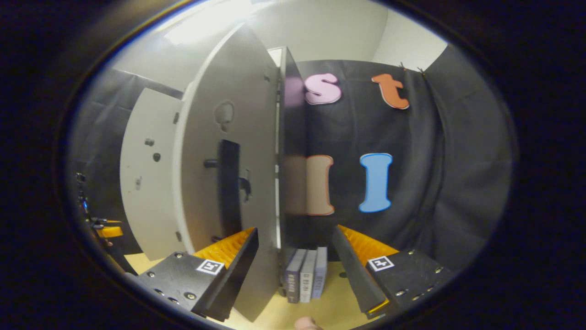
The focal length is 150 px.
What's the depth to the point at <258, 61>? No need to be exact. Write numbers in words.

nine inches

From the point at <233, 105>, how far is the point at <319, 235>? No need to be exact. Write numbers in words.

twenty-nine inches

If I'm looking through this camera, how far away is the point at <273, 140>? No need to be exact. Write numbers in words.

thirteen inches

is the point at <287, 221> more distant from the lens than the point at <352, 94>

nope

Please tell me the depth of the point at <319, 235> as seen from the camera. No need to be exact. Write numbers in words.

twenty-six inches

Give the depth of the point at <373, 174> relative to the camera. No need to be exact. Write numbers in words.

twenty-four inches

